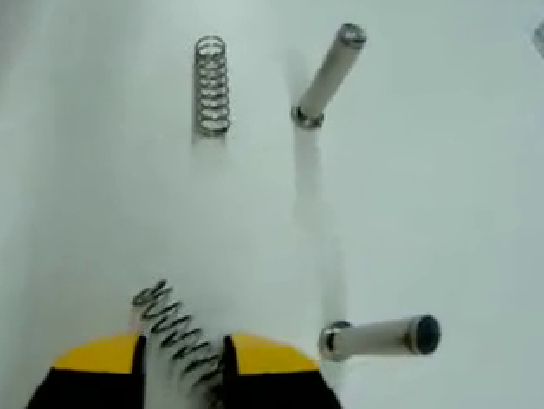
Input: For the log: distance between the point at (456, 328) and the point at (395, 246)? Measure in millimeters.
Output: 57
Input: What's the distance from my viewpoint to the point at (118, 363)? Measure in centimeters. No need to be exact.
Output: 8
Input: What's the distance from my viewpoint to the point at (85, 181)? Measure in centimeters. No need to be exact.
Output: 14
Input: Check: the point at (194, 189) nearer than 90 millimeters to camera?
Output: No
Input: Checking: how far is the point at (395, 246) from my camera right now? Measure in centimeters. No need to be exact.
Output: 17
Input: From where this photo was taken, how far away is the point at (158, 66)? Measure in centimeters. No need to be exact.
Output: 17
